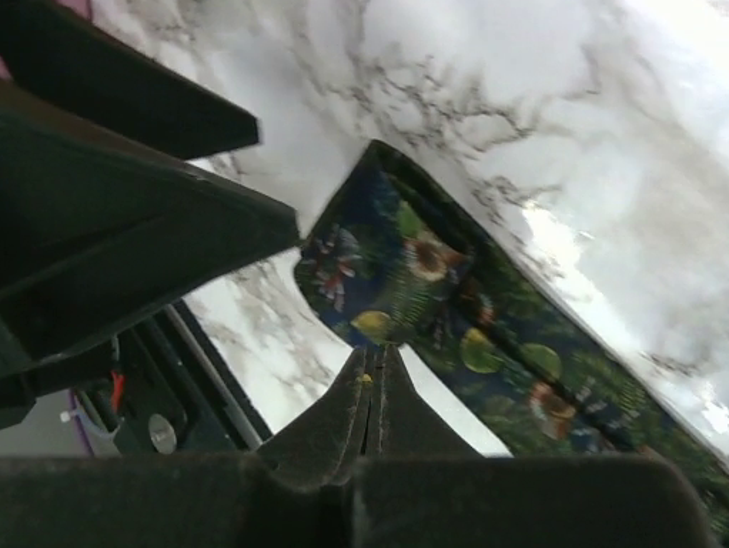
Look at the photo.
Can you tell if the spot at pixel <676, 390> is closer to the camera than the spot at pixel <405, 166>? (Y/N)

Y.

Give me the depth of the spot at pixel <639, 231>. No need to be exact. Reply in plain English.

From the viewpoint of this photo, the spot at pixel <639, 231> is 19 cm away.

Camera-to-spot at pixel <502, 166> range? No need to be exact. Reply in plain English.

From where the picture was taken, the spot at pixel <502, 166> is about 22 cm away.

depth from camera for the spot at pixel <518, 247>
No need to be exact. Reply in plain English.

Along the camera's viewing axis, the spot at pixel <518, 247> is 22 cm out.

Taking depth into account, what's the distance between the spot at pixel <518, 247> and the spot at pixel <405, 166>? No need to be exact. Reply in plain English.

The distance of the spot at pixel <518, 247> from the spot at pixel <405, 166> is about 6 cm.

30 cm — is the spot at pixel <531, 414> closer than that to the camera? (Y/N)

Y.

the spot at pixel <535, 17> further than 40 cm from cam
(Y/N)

N.

